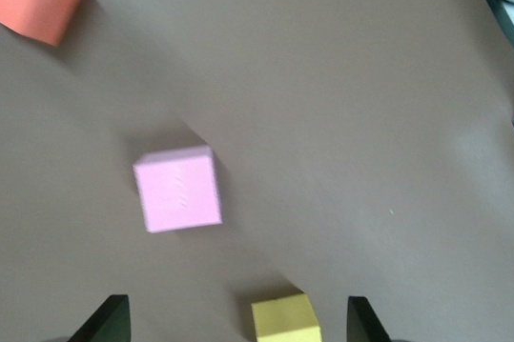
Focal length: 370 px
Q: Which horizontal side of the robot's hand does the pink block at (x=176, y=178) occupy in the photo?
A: left
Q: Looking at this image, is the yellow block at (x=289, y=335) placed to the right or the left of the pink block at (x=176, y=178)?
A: right
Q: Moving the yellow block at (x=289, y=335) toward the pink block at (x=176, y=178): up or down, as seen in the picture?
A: up
